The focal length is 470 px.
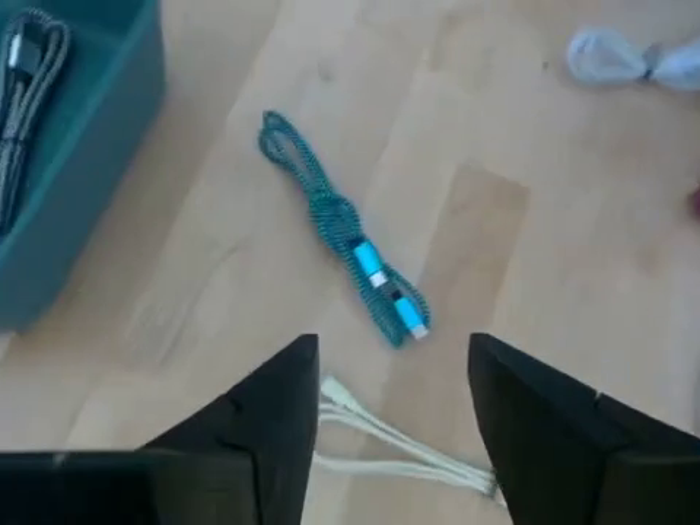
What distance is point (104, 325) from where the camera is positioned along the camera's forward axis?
0.244 meters

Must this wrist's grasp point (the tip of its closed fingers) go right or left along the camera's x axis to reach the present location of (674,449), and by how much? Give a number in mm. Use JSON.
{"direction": "right", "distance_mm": 31}

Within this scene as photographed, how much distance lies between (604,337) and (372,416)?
0.150 m

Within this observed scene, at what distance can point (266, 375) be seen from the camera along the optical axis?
8.2 cm

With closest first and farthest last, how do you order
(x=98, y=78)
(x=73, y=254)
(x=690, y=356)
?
(x=73, y=254) < (x=98, y=78) < (x=690, y=356)

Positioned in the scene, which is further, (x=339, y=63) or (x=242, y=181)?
(x=339, y=63)

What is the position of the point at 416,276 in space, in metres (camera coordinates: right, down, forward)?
(0.038, 0.008, 0.275)

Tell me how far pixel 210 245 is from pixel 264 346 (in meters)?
0.063

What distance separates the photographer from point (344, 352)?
25.9cm

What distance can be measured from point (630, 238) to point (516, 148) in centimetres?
9.3

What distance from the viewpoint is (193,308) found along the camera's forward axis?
25.2 centimetres

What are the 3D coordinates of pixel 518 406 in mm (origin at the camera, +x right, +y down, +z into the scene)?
(29, 25, 81)

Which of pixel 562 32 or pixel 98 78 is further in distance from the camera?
pixel 562 32

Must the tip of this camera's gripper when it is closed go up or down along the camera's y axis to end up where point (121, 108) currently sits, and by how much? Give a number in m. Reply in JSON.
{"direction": "up", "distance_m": 0.091}

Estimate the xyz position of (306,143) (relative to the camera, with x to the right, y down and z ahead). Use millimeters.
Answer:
(-25, -70, 279)

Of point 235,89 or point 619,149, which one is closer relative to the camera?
point 235,89

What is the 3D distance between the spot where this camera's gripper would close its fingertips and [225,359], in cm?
16.2

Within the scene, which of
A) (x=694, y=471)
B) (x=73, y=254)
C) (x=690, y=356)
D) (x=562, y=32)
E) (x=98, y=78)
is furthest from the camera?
(x=562, y=32)

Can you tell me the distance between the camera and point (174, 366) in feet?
0.802

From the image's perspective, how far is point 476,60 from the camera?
1.032 ft

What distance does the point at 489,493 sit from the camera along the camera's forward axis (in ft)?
0.818

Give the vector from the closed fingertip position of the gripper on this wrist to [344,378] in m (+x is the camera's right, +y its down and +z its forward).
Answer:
(-0.012, 0.043, 0.147)

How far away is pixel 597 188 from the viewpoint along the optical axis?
0.306m

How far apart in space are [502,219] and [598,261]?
0.067m

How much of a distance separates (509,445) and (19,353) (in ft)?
0.809

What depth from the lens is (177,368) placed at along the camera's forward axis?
0.802ft

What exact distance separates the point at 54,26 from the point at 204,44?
8.0cm
